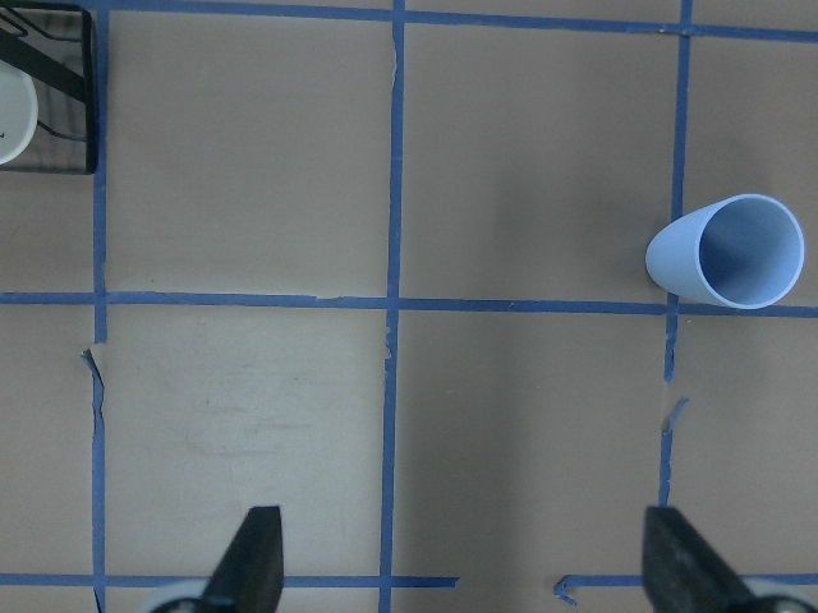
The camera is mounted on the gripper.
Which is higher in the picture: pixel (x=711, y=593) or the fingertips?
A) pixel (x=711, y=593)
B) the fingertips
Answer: B
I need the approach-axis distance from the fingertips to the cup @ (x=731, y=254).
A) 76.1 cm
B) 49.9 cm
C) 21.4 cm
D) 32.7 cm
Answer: D
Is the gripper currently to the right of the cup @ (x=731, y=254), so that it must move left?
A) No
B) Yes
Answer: A
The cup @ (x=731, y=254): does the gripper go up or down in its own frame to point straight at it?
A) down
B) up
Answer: B
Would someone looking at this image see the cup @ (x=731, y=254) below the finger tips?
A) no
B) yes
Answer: A
